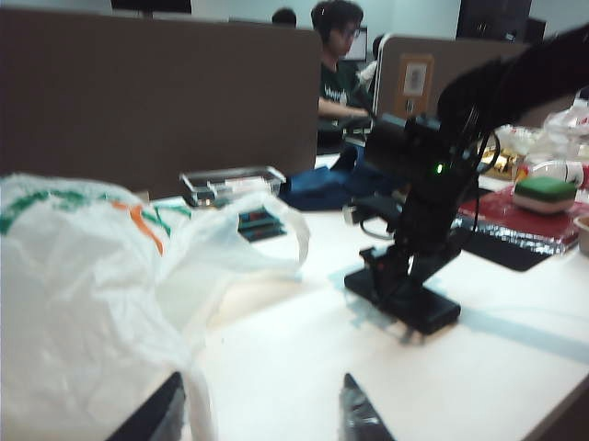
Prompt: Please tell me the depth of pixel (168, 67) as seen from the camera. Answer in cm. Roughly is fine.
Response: Around 74 cm.

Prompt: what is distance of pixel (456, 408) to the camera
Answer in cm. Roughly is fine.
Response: Around 38 cm.

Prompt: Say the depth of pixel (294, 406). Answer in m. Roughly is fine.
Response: Around 0.38 m.

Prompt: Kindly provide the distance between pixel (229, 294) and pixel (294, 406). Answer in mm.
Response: Around 206 mm.

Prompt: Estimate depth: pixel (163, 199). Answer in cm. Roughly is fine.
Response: Around 82 cm.

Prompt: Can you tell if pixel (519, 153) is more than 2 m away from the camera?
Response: No.

